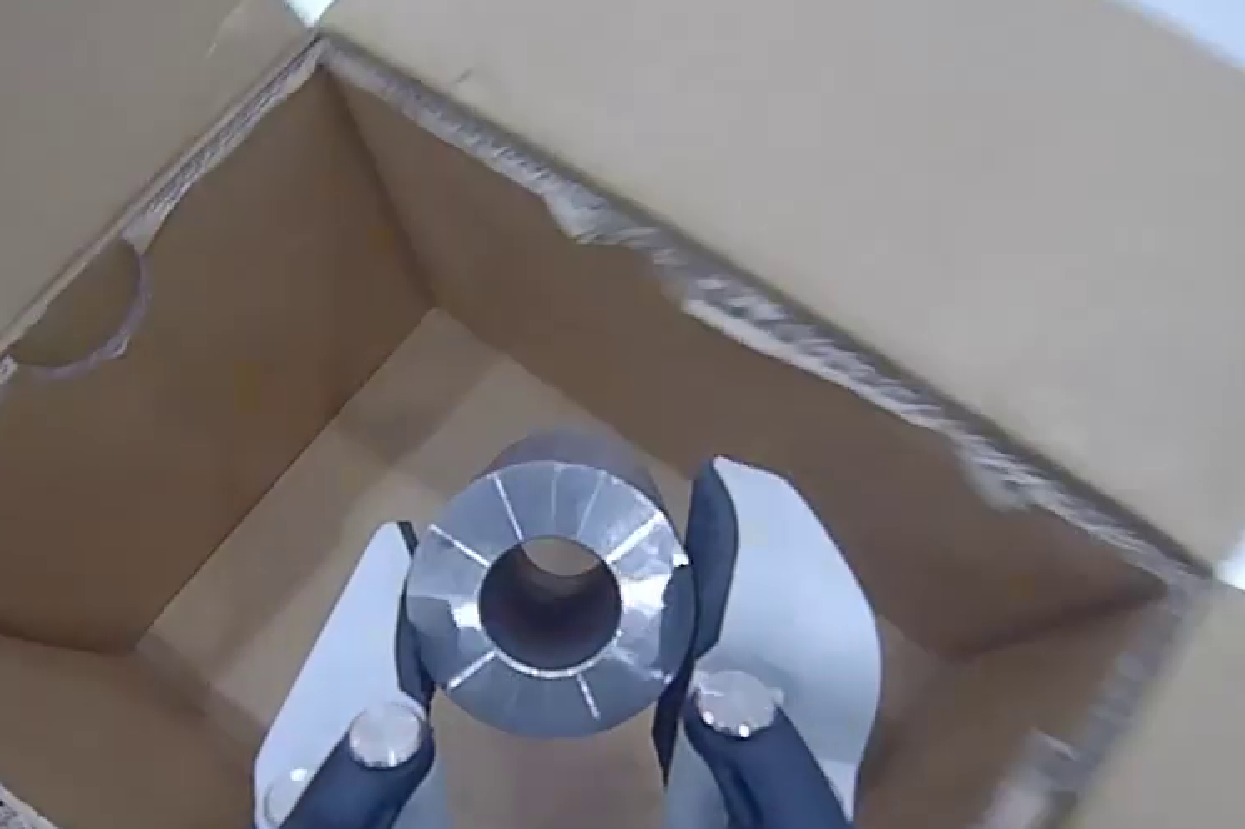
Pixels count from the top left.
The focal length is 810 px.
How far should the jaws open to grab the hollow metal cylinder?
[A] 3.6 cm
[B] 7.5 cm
[A] 3.6 cm
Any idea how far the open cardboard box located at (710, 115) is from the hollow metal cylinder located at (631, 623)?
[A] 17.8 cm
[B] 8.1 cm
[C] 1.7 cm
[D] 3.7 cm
[A] 17.8 cm
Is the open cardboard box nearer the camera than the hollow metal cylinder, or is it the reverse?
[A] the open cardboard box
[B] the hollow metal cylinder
[B] the hollow metal cylinder
